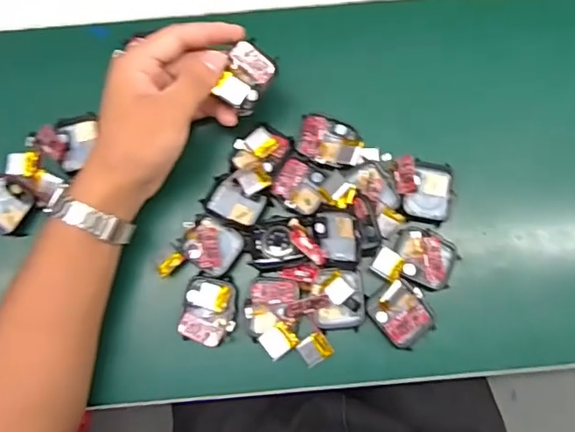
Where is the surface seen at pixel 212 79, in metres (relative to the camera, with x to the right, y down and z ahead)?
(-0.051, -0.093, 0.365)

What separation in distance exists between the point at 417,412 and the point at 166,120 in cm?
40.0

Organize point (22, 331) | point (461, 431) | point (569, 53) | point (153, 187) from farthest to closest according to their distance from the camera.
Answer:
1. point (461, 431)
2. point (569, 53)
3. point (153, 187)
4. point (22, 331)

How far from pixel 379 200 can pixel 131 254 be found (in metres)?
0.185

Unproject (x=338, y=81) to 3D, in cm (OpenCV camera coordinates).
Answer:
(4.7, -12.3, 48.1)

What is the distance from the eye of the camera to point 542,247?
1.283 ft

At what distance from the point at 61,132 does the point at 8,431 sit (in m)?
0.209

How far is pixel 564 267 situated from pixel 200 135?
0.291 m

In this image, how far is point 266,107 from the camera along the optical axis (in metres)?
0.474

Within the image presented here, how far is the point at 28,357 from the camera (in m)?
0.341

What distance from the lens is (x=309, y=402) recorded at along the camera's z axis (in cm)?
55.0

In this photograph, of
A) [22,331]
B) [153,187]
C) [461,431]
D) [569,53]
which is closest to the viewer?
[22,331]

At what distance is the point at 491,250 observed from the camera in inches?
15.65

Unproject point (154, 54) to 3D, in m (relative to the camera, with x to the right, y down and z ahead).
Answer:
(-0.088, -0.107, 0.357)

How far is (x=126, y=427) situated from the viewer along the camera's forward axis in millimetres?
1055

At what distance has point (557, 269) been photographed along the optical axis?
386 millimetres

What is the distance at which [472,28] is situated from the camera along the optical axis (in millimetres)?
447

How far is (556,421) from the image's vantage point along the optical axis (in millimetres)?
1412

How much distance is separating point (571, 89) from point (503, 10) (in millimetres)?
88

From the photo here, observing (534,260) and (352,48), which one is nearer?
(534,260)

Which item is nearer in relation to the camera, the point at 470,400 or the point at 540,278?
the point at 540,278

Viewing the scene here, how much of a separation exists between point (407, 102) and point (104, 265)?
11.56 inches

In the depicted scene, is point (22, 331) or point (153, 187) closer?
point (22, 331)
